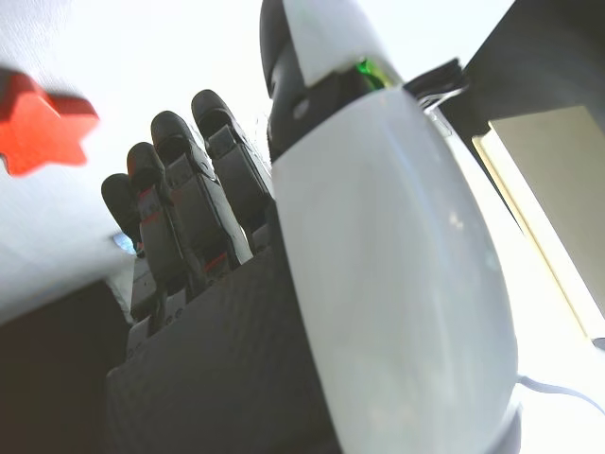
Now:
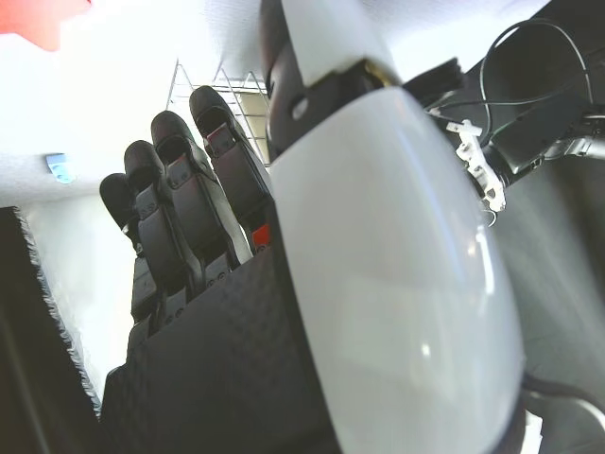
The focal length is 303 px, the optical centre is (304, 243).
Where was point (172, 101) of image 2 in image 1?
hidden
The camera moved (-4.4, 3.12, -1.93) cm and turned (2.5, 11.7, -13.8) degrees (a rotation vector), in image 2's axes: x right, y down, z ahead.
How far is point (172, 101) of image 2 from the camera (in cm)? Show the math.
In image 1: hidden, so can't triangulate
Estimated depth ≈ 21.9 cm
